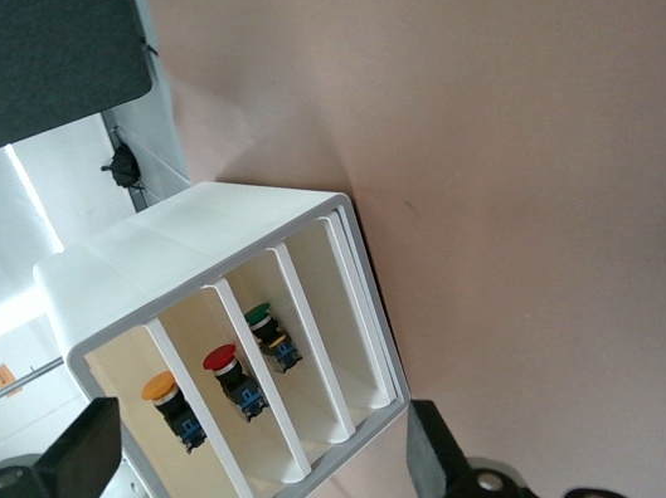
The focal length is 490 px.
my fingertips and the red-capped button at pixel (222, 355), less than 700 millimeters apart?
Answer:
Yes
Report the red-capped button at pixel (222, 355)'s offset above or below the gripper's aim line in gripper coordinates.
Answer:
84 millimeters down
